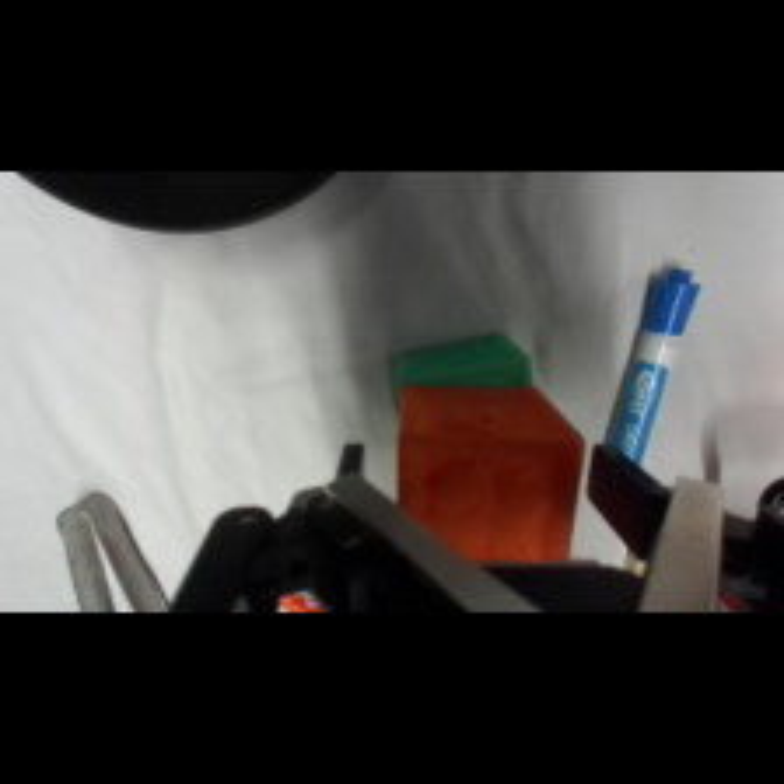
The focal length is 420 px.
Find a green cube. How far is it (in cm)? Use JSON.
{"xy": [460, 365], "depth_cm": 18.3}
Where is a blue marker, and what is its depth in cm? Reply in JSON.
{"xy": [652, 369], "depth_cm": 20.5}
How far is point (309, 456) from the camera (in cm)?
24.0
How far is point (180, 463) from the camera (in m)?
0.244
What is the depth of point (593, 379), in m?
0.222
